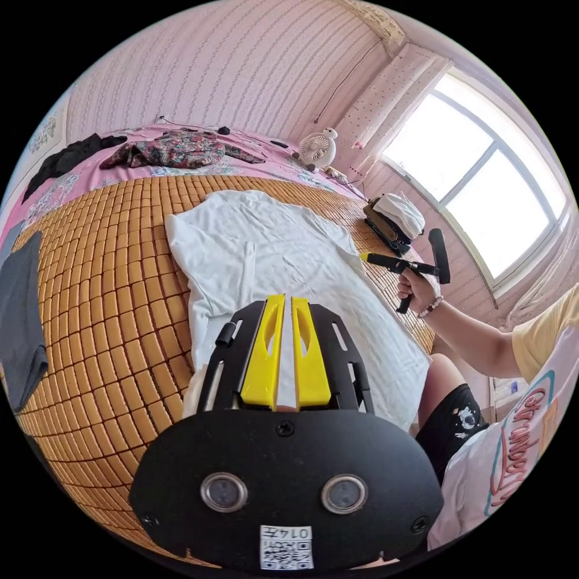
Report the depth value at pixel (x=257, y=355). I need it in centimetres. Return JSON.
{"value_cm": 7.7}
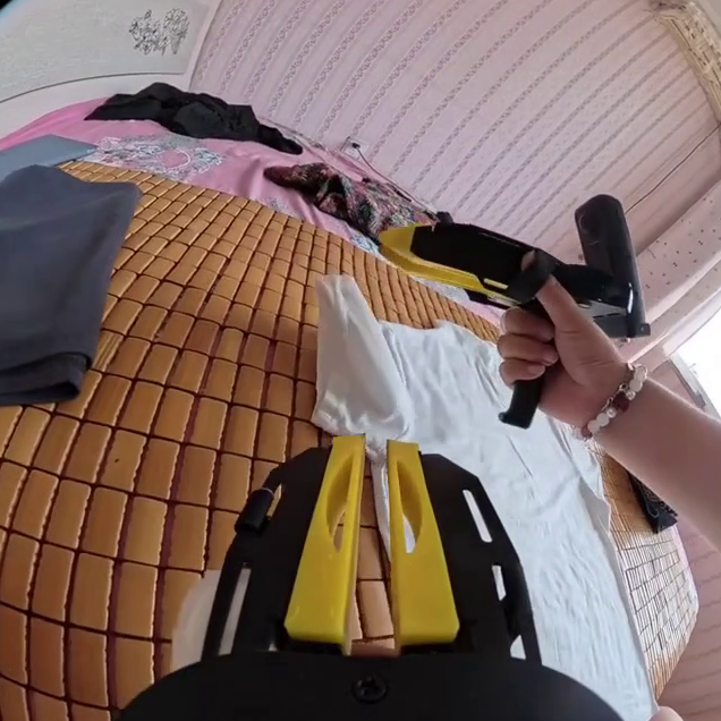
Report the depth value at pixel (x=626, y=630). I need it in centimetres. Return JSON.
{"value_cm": 23.1}
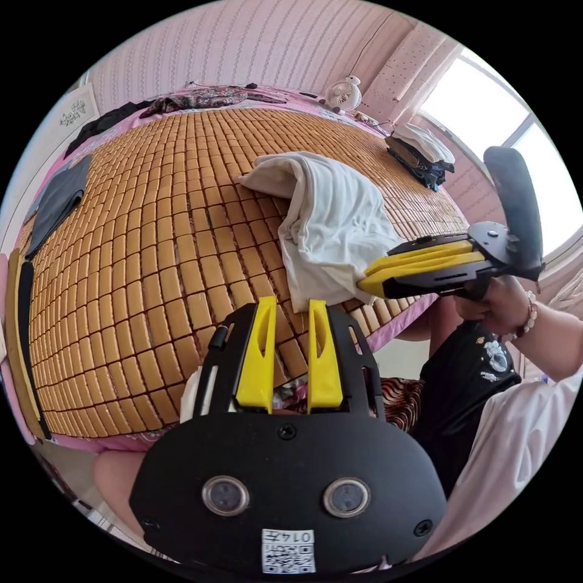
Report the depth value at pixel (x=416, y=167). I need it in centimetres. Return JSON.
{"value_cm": 45.3}
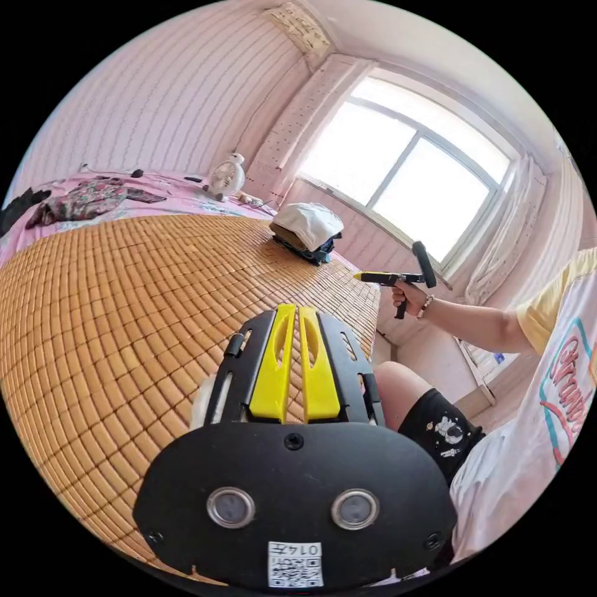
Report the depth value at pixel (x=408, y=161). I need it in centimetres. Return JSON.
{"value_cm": 114.1}
